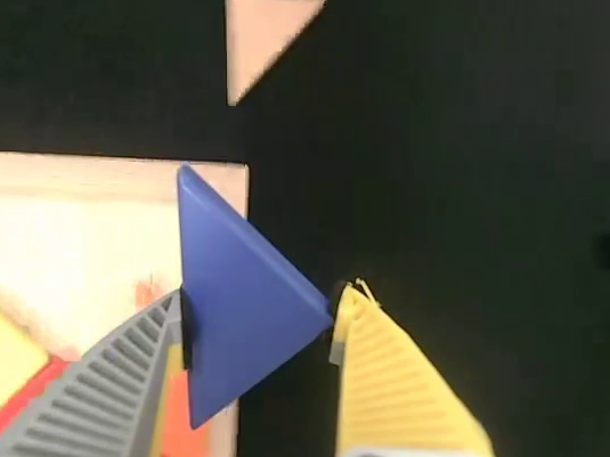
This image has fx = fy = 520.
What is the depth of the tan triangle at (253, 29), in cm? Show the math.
Real size: about 2.5 cm
Endpoints: (225, 4), (281, 54)
Size in the image = sqrt((281 - 225)^2 + (54 - 4)^2) = 75 px
Distance = focal length * real size / size in the image = 520 * 2.5 / 75 = 17.3 cm
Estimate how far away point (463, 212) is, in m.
0.221
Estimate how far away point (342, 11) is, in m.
0.193
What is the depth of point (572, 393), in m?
0.256
